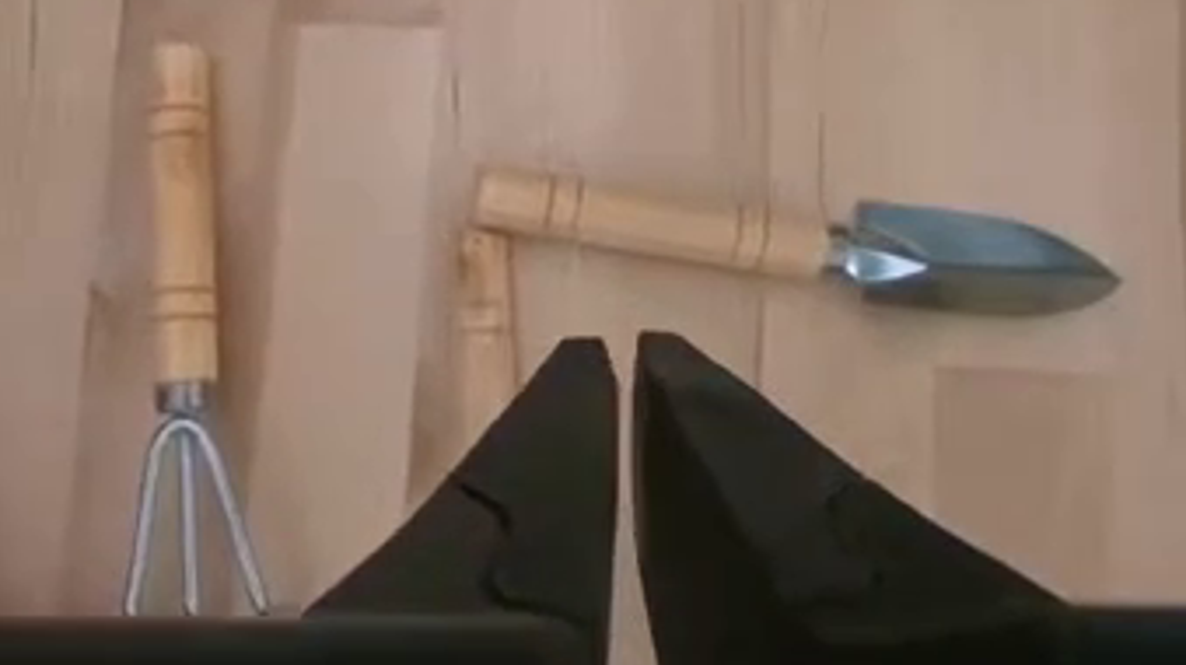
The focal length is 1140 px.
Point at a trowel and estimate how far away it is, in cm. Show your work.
Position in the image: (925, 257)
Edge pixels: (478, 212), (1119, 277)
Size in pixels = sqrt((1119 - 478)**2 + (277 - 212)**2) = 644 px
True size ~ 16.9 cm
Distance = focal length * true size / size in pixels = 1140 * 16.9 / 644 = 29.9 cm
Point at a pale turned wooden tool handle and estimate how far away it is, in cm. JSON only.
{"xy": [481, 292], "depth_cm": 29.7}
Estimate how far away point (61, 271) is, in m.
0.313
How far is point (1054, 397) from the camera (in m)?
0.297
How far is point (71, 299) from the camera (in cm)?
31.1
